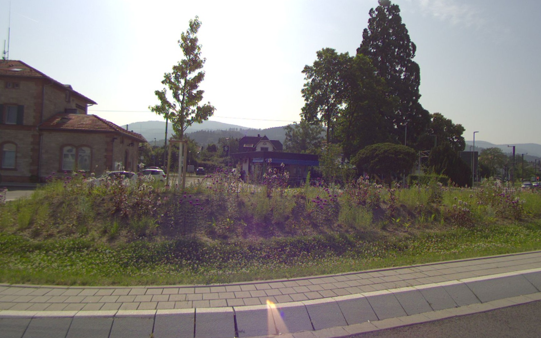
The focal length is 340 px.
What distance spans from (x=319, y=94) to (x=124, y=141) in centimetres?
2397

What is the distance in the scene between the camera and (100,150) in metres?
28.6

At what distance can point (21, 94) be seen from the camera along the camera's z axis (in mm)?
27388

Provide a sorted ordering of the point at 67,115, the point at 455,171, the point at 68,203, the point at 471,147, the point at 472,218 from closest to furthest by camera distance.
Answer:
the point at 68,203
the point at 472,218
the point at 67,115
the point at 455,171
the point at 471,147

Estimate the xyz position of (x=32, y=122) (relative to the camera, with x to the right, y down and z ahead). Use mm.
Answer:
(-20143, -3726, 27529)

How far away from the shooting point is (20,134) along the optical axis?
2738cm

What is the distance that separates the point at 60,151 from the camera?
28241 mm

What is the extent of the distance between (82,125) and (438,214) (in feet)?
91.9

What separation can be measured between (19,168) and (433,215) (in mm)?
31343

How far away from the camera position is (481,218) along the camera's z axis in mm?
9064

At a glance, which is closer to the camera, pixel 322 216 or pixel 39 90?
pixel 322 216

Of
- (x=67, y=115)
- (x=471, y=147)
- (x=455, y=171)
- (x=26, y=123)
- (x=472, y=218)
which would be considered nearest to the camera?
(x=472, y=218)

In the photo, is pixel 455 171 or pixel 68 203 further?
pixel 455 171

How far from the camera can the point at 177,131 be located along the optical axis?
494 inches

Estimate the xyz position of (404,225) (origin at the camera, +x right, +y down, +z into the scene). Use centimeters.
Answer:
(287, 116, 751)

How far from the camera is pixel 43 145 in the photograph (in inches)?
1100

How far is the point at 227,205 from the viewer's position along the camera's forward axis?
7.02 metres

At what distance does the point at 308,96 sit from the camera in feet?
148

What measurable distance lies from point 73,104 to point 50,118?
612 cm

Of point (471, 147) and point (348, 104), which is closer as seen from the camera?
point (348, 104)

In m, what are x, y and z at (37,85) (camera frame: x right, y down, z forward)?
(-19.82, -6.86, 27.53)

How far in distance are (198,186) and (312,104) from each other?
34552mm

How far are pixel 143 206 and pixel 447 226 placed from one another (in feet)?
21.6
